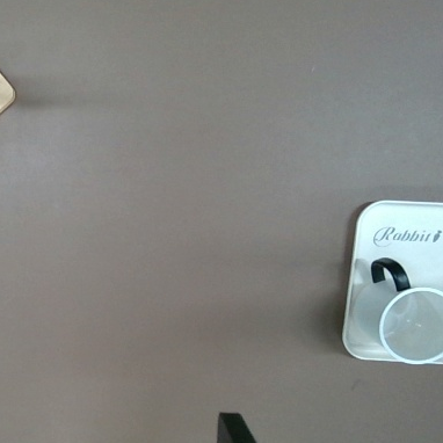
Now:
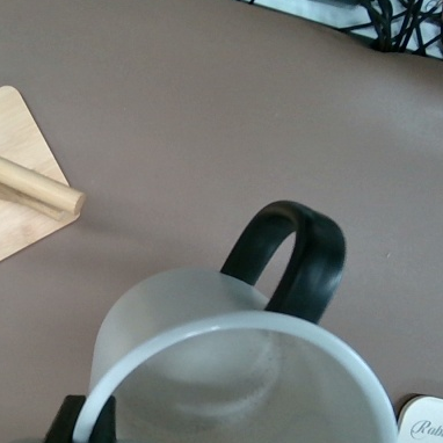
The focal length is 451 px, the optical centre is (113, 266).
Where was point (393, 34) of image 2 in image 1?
out of view
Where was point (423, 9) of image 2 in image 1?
out of view
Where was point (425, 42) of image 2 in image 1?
out of view
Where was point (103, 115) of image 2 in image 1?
[16, 6]
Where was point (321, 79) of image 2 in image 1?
out of view
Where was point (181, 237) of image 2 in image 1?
[104, 95]
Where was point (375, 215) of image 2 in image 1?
[291, 31]
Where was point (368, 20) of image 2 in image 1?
out of view
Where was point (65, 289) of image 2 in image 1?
[17, 160]
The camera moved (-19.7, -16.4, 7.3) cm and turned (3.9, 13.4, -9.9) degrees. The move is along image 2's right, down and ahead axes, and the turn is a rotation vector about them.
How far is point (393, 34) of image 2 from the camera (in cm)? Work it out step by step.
Same point in image 1: out of view, so can't triangulate
Estimated depth ≈ 53.7 cm
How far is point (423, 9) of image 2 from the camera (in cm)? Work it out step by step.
Same point in image 1: out of view, so can't triangulate
Estimated depth ≈ 53.4 cm
